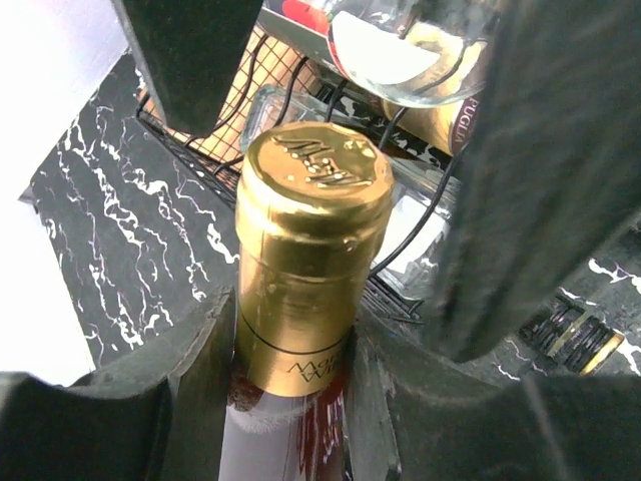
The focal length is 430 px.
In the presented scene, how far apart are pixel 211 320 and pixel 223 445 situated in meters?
0.038

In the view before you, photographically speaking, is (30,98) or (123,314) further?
(30,98)

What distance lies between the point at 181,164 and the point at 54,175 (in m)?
0.260

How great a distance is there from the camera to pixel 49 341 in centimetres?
49.8

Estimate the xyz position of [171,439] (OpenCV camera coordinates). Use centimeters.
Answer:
(-2.4, 3.2, 6.7)

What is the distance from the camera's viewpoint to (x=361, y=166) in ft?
0.250

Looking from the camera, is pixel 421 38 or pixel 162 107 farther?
pixel 421 38

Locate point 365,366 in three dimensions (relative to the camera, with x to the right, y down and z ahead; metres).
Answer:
(0.009, 0.026, 0.092)

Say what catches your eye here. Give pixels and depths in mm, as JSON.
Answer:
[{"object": "wine rack", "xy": [206, 150], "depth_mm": 443}, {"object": "wine bottle", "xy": [313, 241], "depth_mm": 72}]

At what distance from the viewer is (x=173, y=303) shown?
42.3cm

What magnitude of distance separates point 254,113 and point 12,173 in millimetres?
497

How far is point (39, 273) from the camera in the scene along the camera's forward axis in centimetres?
56.2

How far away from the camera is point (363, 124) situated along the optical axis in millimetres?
369

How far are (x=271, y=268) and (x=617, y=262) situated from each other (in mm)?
264

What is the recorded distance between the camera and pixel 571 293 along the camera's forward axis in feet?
0.896

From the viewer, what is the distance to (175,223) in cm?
45.0

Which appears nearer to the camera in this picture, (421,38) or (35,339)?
(421,38)

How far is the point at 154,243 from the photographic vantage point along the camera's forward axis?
459mm
